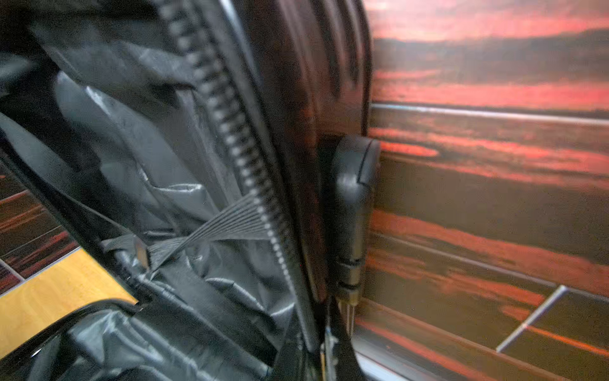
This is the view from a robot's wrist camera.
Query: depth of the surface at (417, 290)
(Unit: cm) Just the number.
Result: 23.0
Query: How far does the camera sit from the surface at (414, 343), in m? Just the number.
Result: 0.274
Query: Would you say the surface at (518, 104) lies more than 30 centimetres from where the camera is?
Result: no
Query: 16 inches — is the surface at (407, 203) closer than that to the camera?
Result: yes
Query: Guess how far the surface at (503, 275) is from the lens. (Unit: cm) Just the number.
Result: 18.1
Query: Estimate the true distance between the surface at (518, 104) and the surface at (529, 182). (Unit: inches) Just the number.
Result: 2.0
